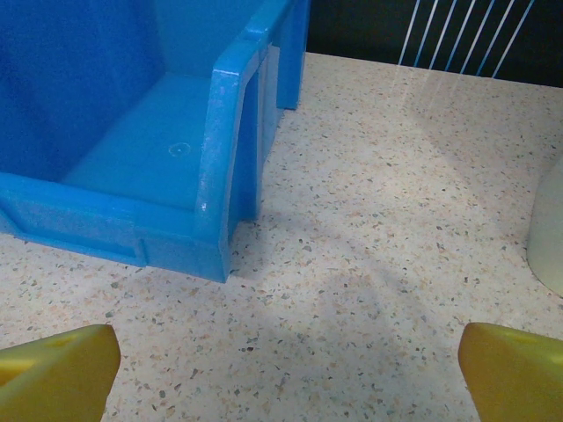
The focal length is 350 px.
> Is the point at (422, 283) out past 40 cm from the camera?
no
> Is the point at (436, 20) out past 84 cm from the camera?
no
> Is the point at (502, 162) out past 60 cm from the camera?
no
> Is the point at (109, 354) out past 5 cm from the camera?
yes
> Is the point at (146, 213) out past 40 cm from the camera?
no
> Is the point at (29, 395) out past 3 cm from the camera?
yes
